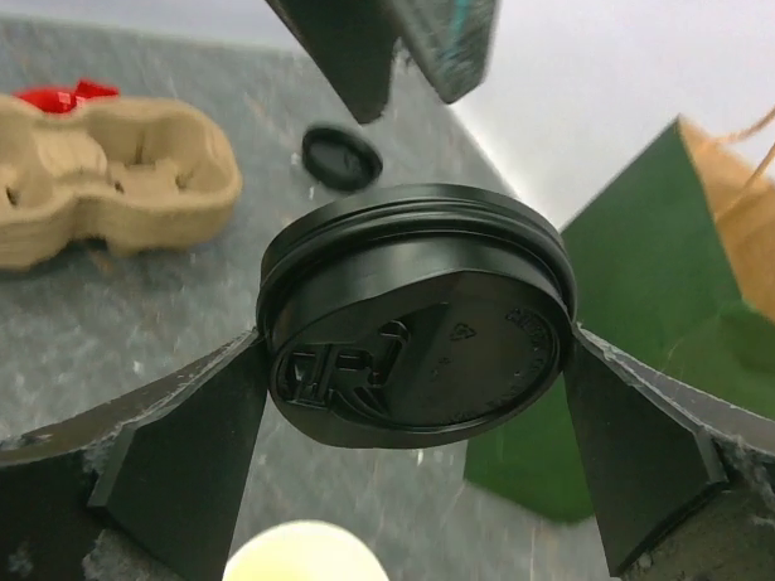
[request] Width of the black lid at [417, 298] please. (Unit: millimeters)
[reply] Something like 74 millimeters.
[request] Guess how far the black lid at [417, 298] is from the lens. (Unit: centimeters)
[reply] 11.4 centimeters or so.
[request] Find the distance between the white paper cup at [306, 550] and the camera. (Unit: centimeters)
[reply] I'd say 25.2 centimeters.
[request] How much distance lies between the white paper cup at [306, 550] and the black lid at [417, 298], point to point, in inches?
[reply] That's roughly 7.5 inches.
